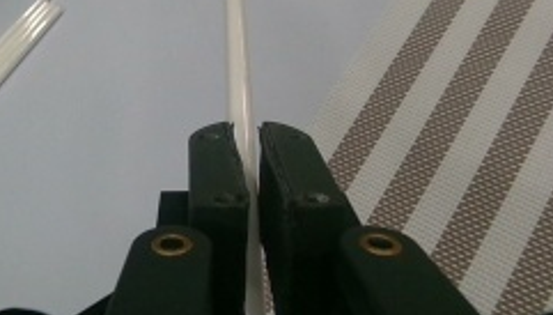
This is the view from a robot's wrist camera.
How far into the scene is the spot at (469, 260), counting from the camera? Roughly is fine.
about 0.17m

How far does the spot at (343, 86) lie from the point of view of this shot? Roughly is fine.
about 0.20m

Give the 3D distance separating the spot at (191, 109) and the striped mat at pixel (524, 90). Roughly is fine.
about 0.13m

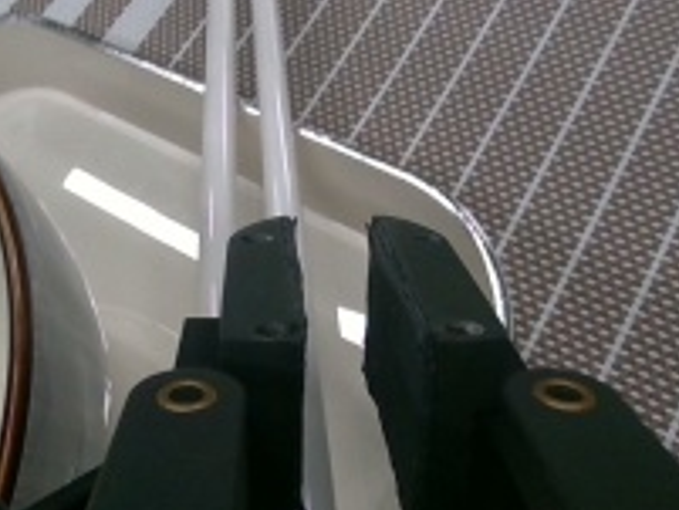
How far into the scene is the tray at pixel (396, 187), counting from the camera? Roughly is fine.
about 0.12m

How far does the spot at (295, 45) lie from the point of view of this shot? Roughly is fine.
about 0.17m

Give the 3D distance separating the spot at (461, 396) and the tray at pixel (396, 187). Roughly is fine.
about 0.05m

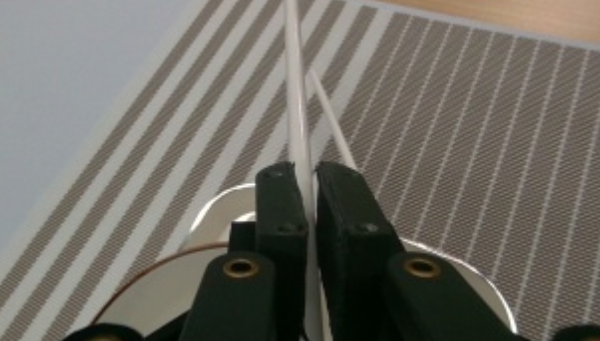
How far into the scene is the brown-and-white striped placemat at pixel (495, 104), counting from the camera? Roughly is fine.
about 0.25m

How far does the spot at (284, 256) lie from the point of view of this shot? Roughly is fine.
about 0.08m

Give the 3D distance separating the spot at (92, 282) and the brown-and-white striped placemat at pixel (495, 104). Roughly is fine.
about 0.24m

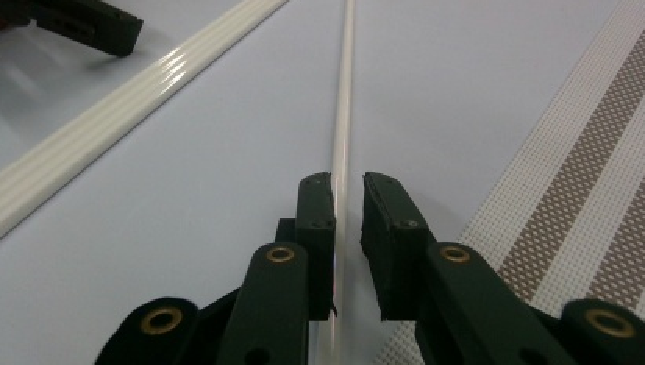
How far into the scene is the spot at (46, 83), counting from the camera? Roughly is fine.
about 0.18m

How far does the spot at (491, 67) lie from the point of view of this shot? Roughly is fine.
about 0.15m

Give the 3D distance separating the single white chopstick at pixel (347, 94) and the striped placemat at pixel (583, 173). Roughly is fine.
about 0.09m

